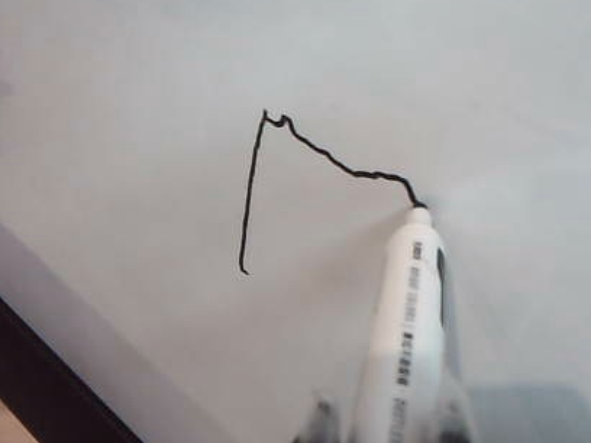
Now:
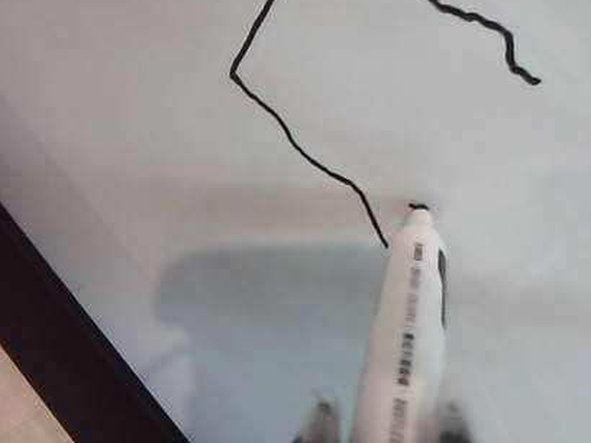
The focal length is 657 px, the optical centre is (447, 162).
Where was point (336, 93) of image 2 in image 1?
[312, 262]
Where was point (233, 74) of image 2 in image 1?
[242, 269]
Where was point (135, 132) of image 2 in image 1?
[193, 337]
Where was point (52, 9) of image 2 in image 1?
[115, 254]
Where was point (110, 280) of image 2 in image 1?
out of view
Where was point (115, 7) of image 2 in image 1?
[153, 241]
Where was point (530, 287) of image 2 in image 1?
[503, 388]
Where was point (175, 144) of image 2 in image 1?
[221, 338]
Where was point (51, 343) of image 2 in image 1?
out of view
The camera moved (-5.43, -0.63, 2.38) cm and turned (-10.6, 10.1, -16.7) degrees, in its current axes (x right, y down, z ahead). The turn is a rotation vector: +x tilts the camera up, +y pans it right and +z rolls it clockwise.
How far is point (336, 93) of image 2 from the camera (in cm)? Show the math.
Same point in image 1: (312, 262)
Lens distortion: small
Corrected for the turn = (312, 262) rotated by (10.6, -10.1, 16.7) degrees = (181, 81)
Parallax in x = 181 - 336 = -155 px
Pixels from centre = 181 - 447 = -266 px
Depth = (focal length × move right - pixels from centre × move ahead) / parallax = (657 × (-5.43) - (-266) × 2.38) / (-155) = (-3567.51 - (-633.08)) / (-155) = -2934.43 / (-155) = 18.9 cm
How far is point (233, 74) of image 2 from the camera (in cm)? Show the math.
Same point in image 1: (242, 269)
Lens distortion: small
Corrected for the turn = (242, 269) rotated by (10.6, -10.1, 16.7) degrees = (102, 66)
Parallax in x = 102 - 233 = -131 px
Pixels from centre = 102 - 447 = -345 px
Depth = (focal length × move right - pixels from centre × move ahead) / parallax = (657 × (-5.43) - (-345) × 2.38) / (-131) = (-3567.51 - (-821.1)) / (-131) = -2746.41 / (-131) = 21.0 cm
